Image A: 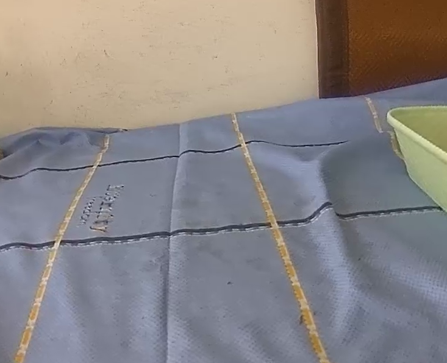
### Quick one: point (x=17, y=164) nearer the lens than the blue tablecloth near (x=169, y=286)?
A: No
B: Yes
A

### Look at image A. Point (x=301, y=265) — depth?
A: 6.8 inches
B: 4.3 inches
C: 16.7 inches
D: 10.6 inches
D

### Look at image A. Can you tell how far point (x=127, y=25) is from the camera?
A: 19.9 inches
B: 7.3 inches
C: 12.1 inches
A

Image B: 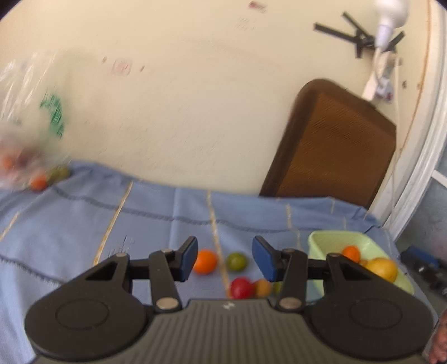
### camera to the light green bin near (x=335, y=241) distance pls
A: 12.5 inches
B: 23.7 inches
A

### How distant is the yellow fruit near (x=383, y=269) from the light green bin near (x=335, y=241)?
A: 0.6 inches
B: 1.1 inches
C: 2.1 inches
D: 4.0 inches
D

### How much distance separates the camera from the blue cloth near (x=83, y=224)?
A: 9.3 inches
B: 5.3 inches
A

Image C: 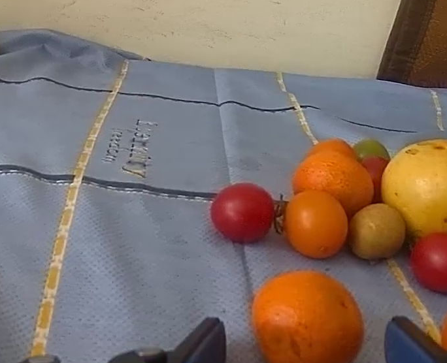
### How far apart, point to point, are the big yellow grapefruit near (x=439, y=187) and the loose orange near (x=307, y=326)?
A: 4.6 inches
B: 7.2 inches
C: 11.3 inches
A

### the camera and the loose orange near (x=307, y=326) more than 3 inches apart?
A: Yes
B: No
A

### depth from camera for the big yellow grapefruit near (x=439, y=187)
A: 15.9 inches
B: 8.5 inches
B

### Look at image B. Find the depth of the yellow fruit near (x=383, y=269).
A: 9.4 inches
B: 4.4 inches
A

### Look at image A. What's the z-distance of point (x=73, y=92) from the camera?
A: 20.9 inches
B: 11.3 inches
A

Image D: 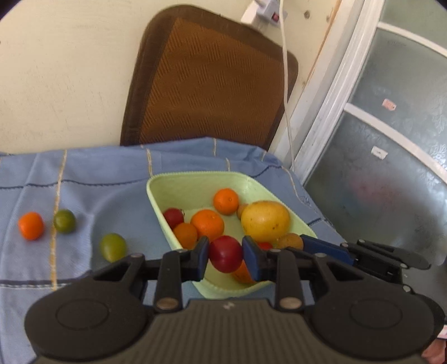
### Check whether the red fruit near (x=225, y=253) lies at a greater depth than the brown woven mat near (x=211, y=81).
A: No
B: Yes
A

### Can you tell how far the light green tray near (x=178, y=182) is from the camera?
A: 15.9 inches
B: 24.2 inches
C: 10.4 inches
C

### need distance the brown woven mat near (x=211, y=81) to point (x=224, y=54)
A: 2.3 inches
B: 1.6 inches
A

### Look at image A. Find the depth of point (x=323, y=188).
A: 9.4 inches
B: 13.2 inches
B

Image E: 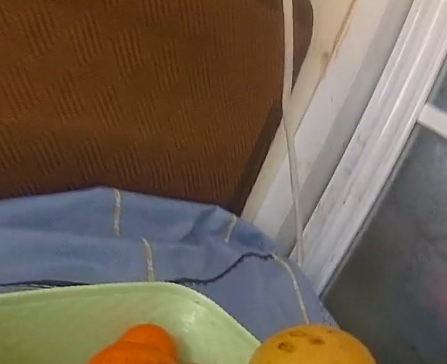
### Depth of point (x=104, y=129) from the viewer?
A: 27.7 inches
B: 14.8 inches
B

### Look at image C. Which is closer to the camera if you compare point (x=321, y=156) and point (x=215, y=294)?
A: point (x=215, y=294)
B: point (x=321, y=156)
A

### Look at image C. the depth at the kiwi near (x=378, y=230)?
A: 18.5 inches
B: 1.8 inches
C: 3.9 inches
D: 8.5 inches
D

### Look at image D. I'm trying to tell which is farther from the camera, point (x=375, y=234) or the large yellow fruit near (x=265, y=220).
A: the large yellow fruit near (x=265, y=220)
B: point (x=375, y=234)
B

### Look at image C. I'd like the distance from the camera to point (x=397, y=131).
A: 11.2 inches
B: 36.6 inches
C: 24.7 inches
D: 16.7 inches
D

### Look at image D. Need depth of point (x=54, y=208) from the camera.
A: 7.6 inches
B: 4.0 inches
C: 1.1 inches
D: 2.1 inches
A

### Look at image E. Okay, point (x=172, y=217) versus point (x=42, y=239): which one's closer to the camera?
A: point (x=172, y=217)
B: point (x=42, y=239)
B

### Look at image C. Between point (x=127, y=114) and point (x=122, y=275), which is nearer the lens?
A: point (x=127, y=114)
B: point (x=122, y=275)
B

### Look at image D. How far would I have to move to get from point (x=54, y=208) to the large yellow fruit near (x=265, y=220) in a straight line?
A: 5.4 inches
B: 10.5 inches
B

